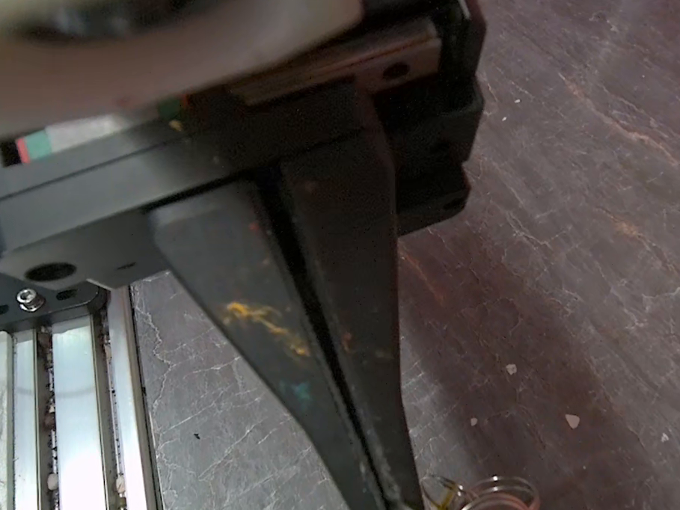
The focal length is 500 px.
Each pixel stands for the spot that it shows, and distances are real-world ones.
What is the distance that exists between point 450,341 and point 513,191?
144mm

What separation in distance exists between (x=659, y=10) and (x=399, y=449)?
2.158ft

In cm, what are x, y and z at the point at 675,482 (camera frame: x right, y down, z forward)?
(19.9, 12.7, 25.7)

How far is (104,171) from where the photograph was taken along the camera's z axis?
3.92 inches

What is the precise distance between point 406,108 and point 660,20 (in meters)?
0.592

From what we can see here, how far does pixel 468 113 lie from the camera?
0.389ft

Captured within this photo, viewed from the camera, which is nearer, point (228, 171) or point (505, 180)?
point (228, 171)

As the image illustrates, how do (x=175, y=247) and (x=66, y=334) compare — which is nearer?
(x=175, y=247)

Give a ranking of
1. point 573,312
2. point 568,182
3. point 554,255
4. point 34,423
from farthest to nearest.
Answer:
point 568,182 → point 554,255 → point 573,312 → point 34,423

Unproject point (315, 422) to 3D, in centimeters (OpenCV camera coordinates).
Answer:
(-0.4, 3.0, 9.8)

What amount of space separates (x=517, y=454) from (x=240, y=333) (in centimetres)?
23.5

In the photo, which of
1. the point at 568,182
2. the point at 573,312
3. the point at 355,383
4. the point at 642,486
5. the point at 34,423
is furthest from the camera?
the point at 568,182

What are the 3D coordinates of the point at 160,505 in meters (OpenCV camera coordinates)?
(-0.093, 0.126, 0.281)

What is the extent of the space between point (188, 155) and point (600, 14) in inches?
23.58

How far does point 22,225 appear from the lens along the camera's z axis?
9.9cm

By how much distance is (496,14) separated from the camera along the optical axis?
0.543m

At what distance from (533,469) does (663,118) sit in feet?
1.180

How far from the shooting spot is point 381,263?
0.098 meters

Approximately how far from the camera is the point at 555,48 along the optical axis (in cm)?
50.9

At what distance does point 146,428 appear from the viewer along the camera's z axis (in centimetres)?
30.6

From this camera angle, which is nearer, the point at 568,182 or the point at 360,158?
the point at 360,158

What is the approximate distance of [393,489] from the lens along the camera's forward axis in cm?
9.9

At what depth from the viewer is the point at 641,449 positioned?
0.270 m
